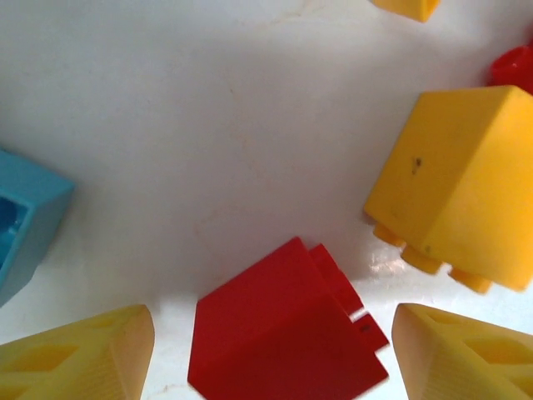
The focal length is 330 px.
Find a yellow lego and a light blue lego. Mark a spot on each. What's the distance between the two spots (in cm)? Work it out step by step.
Yellow lego: at (452, 193), depth ≈ 6.9 cm
Light blue lego: at (36, 195), depth ≈ 7.0 cm
Offset in the image plane ≈ 8.9 cm
Depth offset = 7.0 - 6.9 = 0.1 cm
Distance = √(offset in the image plane² + depth offset²) = √(8.9² + 0.1²) = 8.9 cm
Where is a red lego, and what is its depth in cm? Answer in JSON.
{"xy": [276, 337], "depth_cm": 7.2}
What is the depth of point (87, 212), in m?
0.09
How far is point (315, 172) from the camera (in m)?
0.10
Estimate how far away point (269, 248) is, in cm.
10.0
